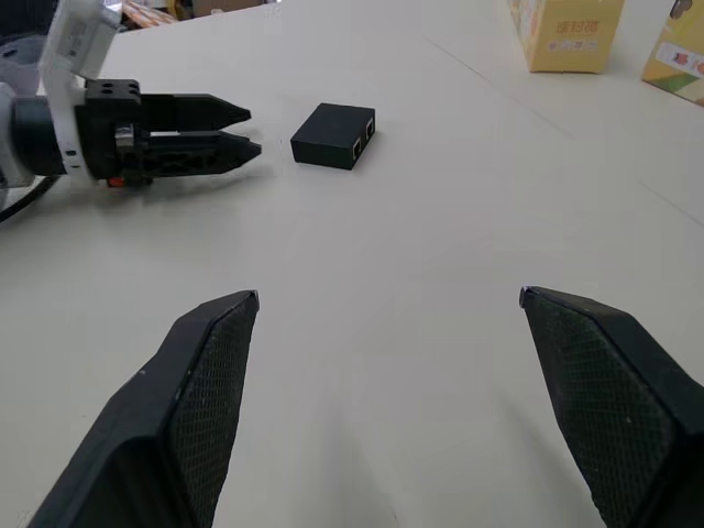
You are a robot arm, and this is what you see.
Note to self: check how much farther pixel column 374, row 128 is from the camera than pixel column 311, row 462. Answer in m. Return JSON. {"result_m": 0.162}
Are the camera and pixel column 584, row 365 separated by more than 0.2 meters? Return JSON. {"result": false}
Where along the depth axis is pixel column 430, row 200, counting from the camera (m)? Return JSON. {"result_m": 0.271}
Quick check: how far is pixel column 145, row 179 from pixel column 172, row 108 (m)? Return JSON. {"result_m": 0.062}
Check whether pixel column 177, row 145 lies at a greater depth than pixel column 172, row 108. Return JSON. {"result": false}
